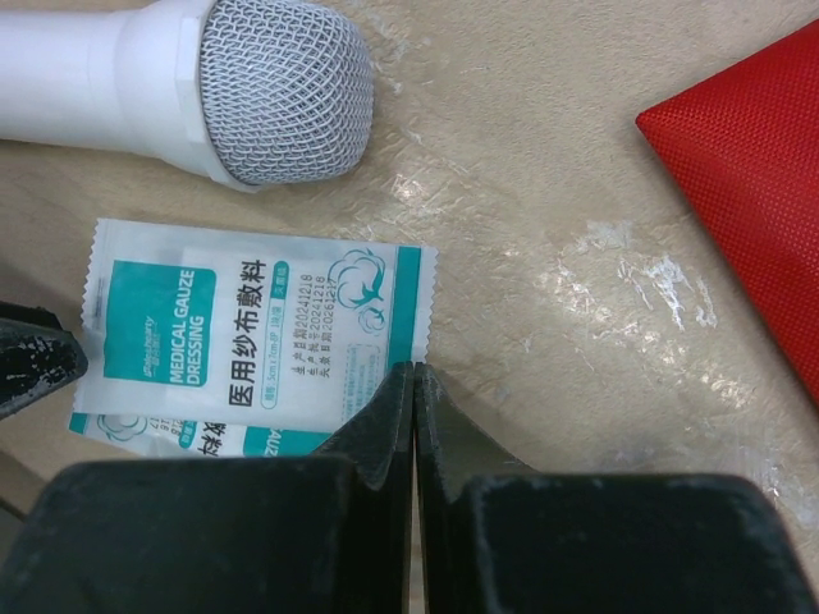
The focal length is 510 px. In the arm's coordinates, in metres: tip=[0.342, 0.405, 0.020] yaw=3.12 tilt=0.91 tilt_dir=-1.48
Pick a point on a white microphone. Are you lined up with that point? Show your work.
White microphone: at (243, 92)
Spot straight below the gripper: (416, 374)
Gap right in the picture ~ -0.030 m
Gap up in the picture ~ 0.065 m
Picture right, in the arm's axes = (cos(yaw), sin(yaw)) = (cos(3.12), sin(3.12)) = (-1.000, 0.022)
Picture up, in the arm's axes = (-sin(yaw), cos(yaw)) = (-0.022, -1.000)
Move = gap right * picture right + gap up * picture up = -0.030 * (-1.000, 0.022) + 0.065 * (-0.022, -1.000) = (0.029, -0.066) m
Goal = tip + move = (0.342, 0.405) + (0.029, -0.066) = (0.371, 0.339) m
Length of the move = sqrt(0.029**2 + (-0.066)**2) = 0.072 m
Lined up (within 0.02 m)? 0.072 >= 0.02, so no
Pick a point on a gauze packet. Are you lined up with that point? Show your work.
Gauze packet: at (220, 326)
Spot straight below the gripper: (416, 374)
Gap right in the picture ~ -0.057 m
Gap up in the picture ~ 0.015 m
Picture right, in the arm's axes = (cos(yaw), sin(yaw)) = (cos(3.12), sin(3.12)) = (-1.000, 0.022)
Picture up, in the arm's axes = (-sin(yaw), cos(yaw)) = (-0.022, -1.000)
Move = gap right * picture right + gap up * picture up = -0.057 * (-1.000, 0.022) + 0.015 * (-0.022, -1.000) = (0.057, -0.016) m
Goal = tip + move = (0.342, 0.405) + (0.057, -0.016) = (0.399, 0.389) m
Length of the move = sqrt(0.057**2 + (-0.016)**2) = 0.059 m
Lined up (within 0.02 m)? 0.059 >= 0.02, so no
